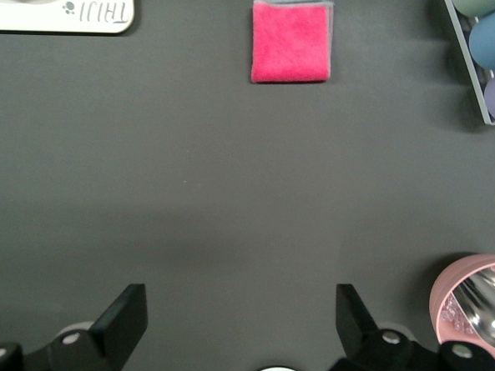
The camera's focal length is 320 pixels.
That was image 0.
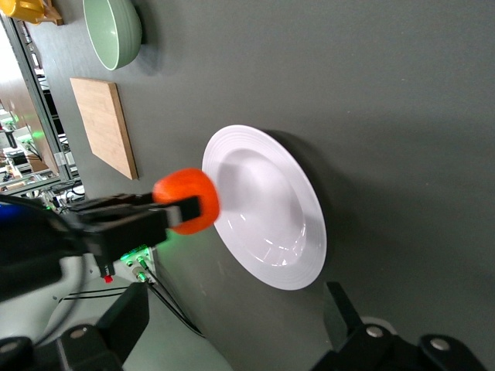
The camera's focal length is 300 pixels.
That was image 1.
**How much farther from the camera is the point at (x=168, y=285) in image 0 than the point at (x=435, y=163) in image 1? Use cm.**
37.3

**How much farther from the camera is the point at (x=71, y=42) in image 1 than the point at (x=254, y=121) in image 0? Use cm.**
27.4

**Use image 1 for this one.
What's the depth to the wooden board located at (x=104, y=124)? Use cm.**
77.7

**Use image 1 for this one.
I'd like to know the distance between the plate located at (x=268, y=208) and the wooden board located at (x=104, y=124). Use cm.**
58.7

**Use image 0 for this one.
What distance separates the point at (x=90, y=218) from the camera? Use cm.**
58.6

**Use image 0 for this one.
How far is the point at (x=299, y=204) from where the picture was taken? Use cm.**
55.1

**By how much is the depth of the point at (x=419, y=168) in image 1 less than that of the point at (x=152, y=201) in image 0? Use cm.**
33.0

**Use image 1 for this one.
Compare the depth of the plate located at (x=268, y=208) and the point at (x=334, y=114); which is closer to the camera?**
point at (x=334, y=114)

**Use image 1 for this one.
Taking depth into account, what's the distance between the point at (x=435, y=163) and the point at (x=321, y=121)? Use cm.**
10.9

